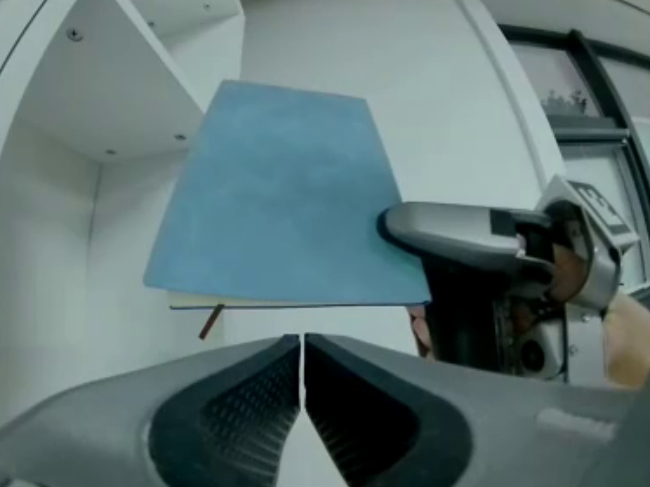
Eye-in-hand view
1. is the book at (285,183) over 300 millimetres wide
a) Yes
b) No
b) No
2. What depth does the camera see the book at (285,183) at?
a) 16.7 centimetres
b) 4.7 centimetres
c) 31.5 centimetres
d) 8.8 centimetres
a) 16.7 centimetres
